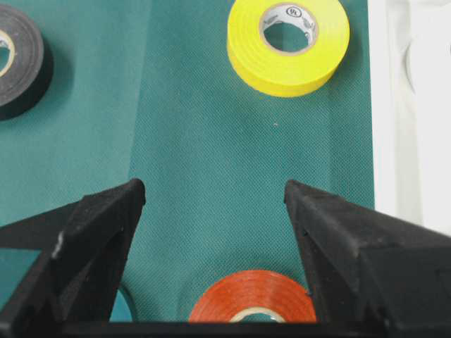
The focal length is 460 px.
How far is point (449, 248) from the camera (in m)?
0.089
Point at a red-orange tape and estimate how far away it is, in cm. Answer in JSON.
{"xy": [243, 292], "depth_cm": 23.6}
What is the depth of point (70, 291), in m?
0.117
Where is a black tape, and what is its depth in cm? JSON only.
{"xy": [25, 81], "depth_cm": 26.3}
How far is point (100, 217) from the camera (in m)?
0.113
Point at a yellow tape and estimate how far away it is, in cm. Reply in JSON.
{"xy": [277, 73], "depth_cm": 26.8}
